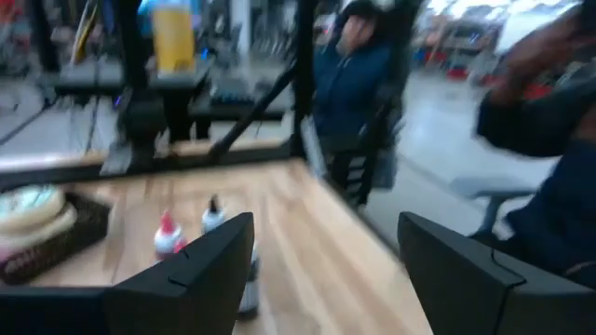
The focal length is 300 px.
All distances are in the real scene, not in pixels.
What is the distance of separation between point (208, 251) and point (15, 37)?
5.79 metres

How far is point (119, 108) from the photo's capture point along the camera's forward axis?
1.935ft

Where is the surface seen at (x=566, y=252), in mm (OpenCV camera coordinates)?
(532, 165, 596)

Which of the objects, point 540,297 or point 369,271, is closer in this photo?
point 540,297

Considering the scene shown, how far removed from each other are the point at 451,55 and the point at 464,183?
16.871 feet

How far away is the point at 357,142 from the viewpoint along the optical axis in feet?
2.84

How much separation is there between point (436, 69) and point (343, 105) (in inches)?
181.92

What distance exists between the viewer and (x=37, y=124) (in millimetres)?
3288

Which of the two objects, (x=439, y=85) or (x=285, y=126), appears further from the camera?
(x=439, y=85)

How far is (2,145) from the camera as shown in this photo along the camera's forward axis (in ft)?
9.01

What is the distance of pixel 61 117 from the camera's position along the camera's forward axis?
137.79 inches

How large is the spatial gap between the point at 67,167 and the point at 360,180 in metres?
0.72

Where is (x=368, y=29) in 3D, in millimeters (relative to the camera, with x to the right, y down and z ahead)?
(293, -611, 1300)

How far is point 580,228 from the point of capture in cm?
58.2

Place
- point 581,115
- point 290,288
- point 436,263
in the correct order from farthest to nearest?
point 581,115 > point 290,288 > point 436,263

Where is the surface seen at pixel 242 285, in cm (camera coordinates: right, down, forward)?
(-1.8, 3.6, 9.3)

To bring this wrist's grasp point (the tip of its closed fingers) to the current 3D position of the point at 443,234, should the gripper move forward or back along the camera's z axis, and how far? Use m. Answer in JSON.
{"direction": "back", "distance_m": 0.025}

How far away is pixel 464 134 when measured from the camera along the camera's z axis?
3.70m

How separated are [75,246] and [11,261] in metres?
0.07

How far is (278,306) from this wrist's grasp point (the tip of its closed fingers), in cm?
30.6

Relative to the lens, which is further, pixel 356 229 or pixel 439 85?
pixel 439 85

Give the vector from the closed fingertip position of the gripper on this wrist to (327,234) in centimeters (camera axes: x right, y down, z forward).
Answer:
(3.5, 8.9, 40.1)

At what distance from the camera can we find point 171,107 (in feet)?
3.06

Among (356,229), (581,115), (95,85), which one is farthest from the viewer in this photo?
(95,85)

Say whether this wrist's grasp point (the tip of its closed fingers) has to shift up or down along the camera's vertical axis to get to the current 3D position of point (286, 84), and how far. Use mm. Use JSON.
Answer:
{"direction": "up", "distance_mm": 217}

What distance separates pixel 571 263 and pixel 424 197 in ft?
5.63

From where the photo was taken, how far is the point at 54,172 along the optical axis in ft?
2.03
